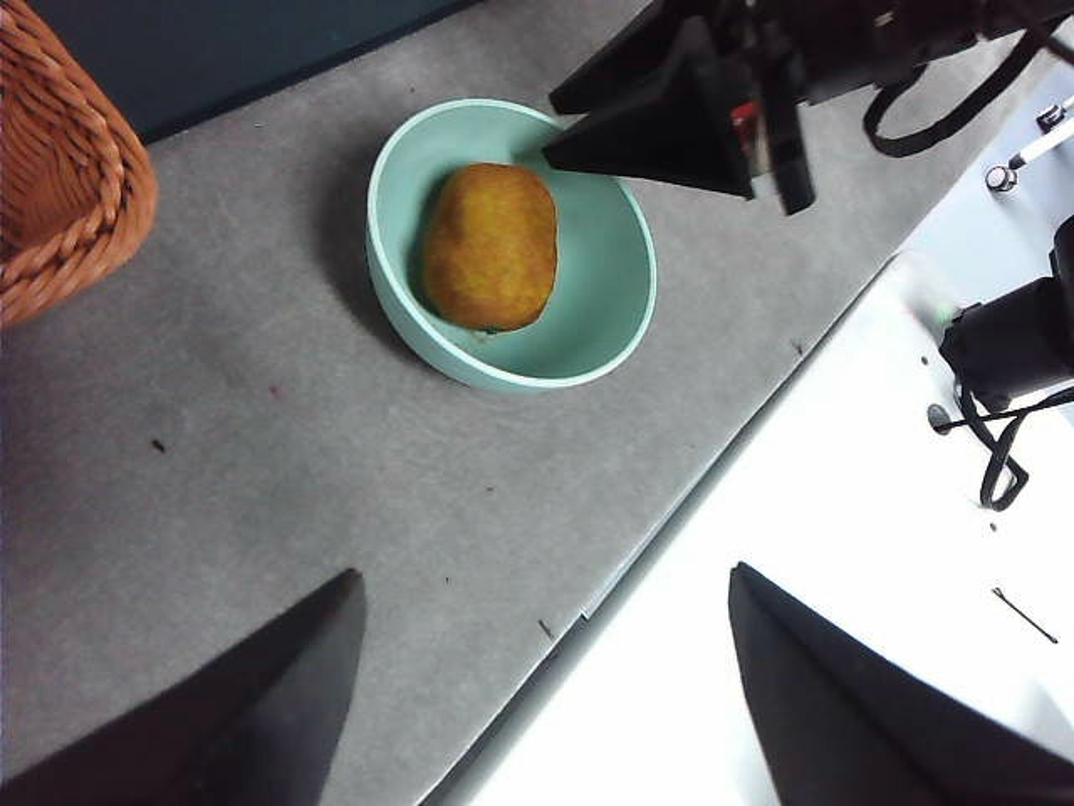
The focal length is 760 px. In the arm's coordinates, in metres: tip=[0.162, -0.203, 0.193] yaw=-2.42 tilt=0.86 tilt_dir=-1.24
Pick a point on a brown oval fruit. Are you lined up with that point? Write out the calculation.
Brown oval fruit: pixel (489, 244)
Spot straight below the gripper: (350, 673)
Error right in the picture ≈ 0.028 m
Error up in the picture ≈ 0.155 m
Picture right, in the arm's axes = (cos(yaw), sin(yaw)) = (cos(-2.42), sin(-2.42)) = (-0.751, -0.661)
Picture up, in the arm's axes = (-sin(yaw), cos(yaw)) = (0.661, -0.751)
Move = error right · picture right + error up · picture up = 0.028 · (-0.751, -0.661) + 0.155 · (0.661, -0.751) = (0.081, -0.135) m
Target = tip + move = (0.162, -0.203) + (0.081, -0.135) = (0.243, -0.338) m
Length of the move = √(0.081² + (-0.135)²) = 0.157 m
Lined up (within 0.02 m)? 0.157 ≥ 0.02, so no
